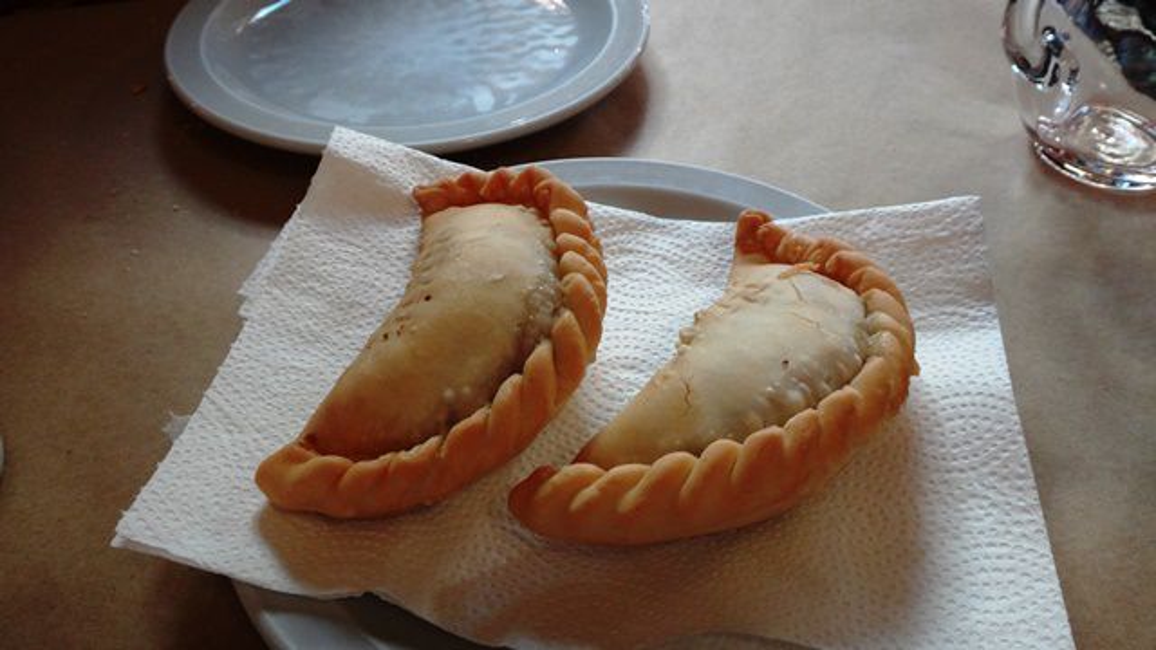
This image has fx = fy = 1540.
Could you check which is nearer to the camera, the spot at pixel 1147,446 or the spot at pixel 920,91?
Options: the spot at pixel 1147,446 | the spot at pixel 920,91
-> the spot at pixel 1147,446
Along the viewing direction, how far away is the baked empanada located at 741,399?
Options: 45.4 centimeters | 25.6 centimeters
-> 45.4 centimeters
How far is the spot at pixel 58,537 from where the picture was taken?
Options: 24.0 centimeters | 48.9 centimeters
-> 48.9 centimeters
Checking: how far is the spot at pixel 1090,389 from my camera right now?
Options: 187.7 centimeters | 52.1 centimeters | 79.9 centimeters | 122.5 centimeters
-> 52.1 centimeters
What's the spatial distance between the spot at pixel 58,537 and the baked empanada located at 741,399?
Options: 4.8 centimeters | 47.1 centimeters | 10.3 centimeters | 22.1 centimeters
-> 22.1 centimeters
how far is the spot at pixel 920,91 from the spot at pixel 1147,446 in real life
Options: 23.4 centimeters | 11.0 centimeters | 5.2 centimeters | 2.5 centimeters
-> 23.4 centimeters
